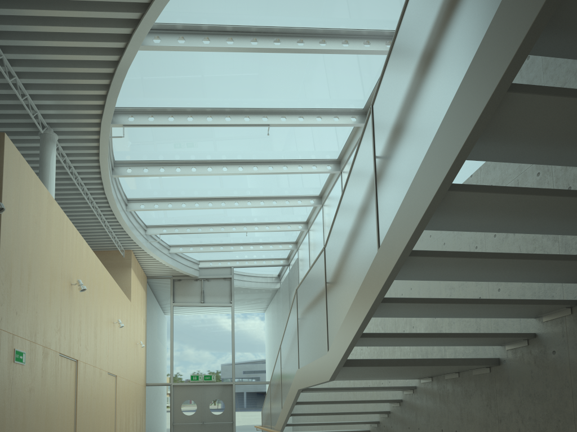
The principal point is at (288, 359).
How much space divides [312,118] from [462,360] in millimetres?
5534

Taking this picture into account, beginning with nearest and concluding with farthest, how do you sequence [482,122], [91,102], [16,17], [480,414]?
1. [482,122]
2. [480,414]
3. [16,17]
4. [91,102]

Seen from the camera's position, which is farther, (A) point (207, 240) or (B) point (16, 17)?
(A) point (207, 240)

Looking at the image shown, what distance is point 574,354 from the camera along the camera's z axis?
3448mm

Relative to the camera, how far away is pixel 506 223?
2.67 metres

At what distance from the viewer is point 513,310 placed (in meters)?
3.52

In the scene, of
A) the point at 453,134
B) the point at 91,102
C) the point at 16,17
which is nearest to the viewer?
the point at 453,134

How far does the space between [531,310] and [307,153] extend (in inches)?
275

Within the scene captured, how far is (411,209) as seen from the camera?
2450mm

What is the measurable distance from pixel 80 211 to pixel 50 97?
3.95 meters

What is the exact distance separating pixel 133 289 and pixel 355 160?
1066 centimetres

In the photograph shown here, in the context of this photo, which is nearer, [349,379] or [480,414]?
[480,414]

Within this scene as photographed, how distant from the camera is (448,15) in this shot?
2.09m

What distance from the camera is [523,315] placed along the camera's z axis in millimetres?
3721

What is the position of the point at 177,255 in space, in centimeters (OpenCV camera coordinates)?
(-342, -320, 1470)

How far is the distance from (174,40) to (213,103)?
1.57 m

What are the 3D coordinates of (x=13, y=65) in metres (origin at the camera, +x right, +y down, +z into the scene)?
(-3.21, -3.44, 5.60)

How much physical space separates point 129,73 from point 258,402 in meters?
10.7

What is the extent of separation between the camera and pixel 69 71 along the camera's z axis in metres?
5.77

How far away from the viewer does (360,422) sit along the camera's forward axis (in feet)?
24.5

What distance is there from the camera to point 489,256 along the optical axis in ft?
9.16

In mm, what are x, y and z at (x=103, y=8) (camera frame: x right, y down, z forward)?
(-1904, -3627, 4940)
